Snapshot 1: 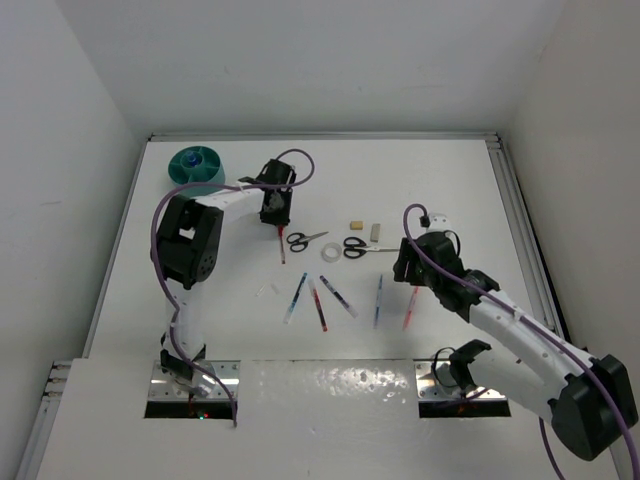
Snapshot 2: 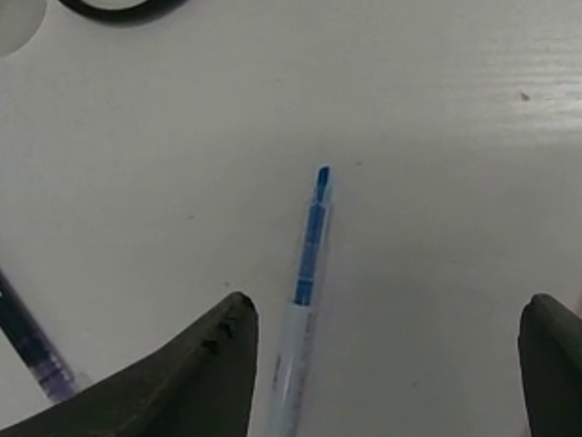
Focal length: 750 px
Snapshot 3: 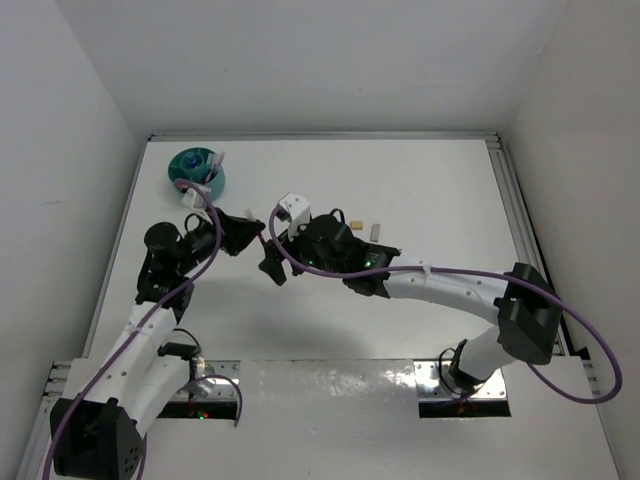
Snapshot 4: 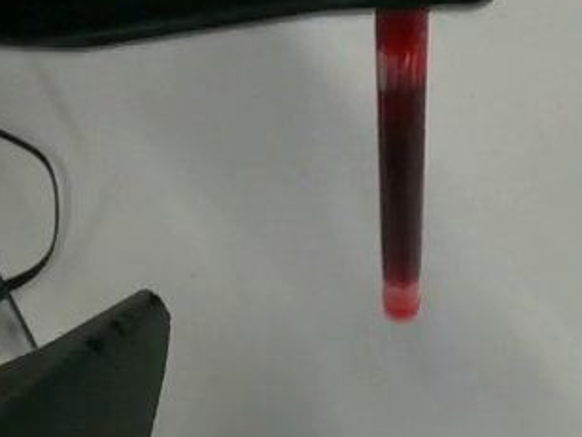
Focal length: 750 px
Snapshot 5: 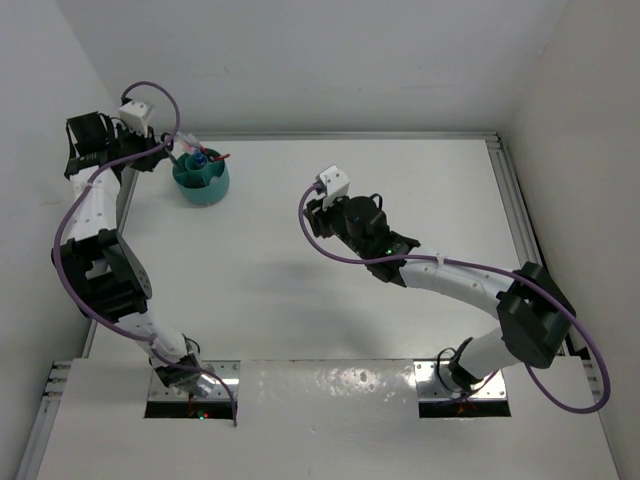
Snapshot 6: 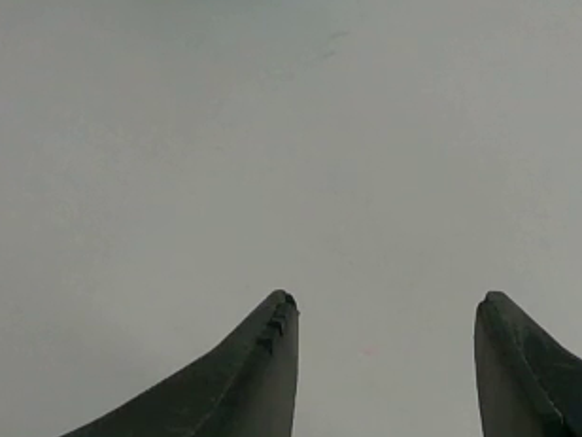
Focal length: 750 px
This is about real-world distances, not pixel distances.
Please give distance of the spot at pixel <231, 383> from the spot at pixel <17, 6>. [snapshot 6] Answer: around 46.5 cm
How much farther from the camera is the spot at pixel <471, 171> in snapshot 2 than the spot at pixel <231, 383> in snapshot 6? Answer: 12.6 cm
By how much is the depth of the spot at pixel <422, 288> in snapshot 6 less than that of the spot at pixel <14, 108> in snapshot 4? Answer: 8.3 cm
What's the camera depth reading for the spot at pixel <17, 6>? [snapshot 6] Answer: around 50.2 cm
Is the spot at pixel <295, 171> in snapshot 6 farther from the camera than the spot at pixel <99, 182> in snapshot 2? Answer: yes
